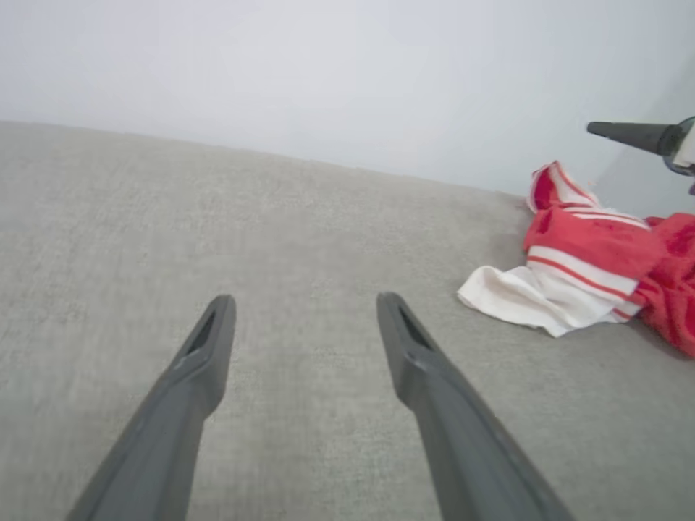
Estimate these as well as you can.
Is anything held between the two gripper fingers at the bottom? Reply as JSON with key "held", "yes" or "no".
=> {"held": "no"}
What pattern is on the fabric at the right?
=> red and white stripes
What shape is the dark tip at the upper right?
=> long and tapered
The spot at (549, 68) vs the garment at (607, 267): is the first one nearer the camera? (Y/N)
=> N
